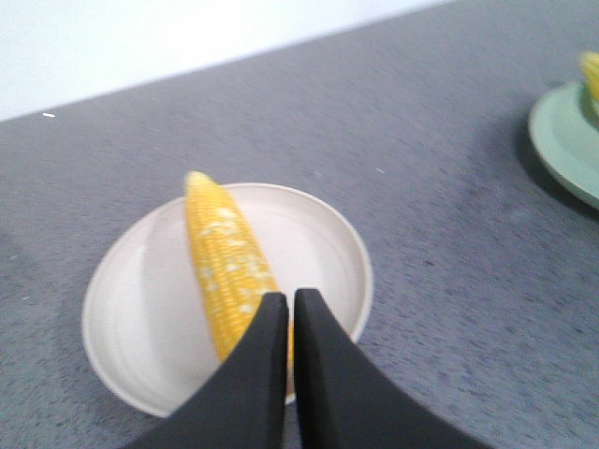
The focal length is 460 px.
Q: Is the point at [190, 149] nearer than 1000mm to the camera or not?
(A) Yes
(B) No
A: (A) Yes
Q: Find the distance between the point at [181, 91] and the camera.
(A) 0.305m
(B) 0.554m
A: (B) 0.554m
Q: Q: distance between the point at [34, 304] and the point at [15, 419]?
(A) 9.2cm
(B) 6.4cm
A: (A) 9.2cm
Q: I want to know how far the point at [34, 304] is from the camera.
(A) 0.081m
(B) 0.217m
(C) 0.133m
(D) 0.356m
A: (D) 0.356m
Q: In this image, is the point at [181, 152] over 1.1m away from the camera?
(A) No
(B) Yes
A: (A) No
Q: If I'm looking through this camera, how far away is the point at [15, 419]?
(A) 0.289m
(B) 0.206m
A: (A) 0.289m
